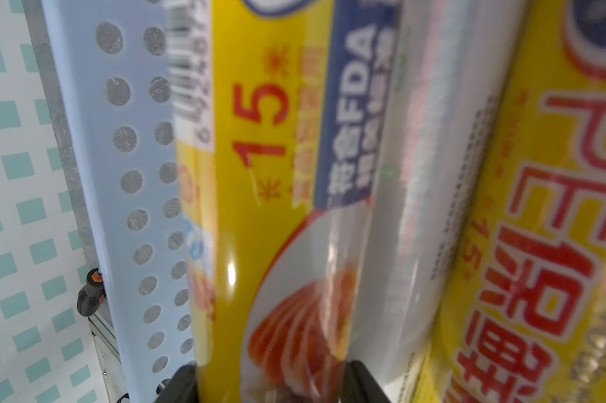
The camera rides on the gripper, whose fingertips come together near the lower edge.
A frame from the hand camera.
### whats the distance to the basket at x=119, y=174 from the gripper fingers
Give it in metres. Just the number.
0.088

